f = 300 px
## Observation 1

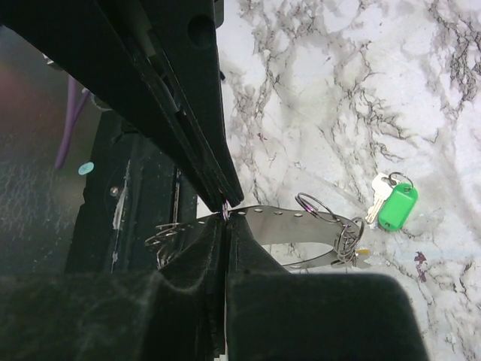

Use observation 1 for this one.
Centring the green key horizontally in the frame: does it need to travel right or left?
left
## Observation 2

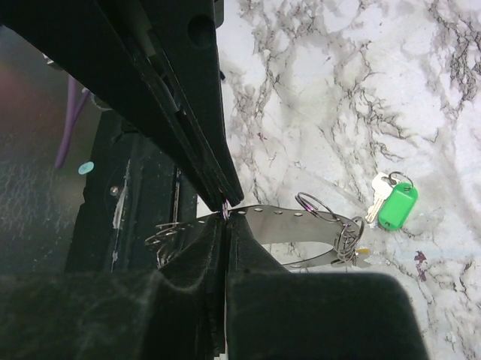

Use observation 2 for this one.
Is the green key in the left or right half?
right
